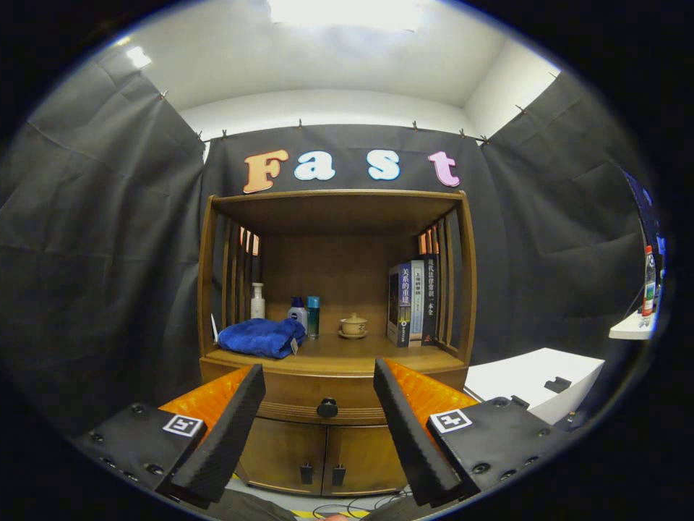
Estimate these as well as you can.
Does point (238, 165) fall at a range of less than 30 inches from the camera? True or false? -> false
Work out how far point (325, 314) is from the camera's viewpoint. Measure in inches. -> 31.2 inches
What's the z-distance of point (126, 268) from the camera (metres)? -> 0.658 metres
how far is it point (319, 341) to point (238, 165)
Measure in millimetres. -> 1509 millimetres
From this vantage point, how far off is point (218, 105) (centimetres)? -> 167.0 centimetres
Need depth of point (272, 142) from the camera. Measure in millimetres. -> 1501 millimetres
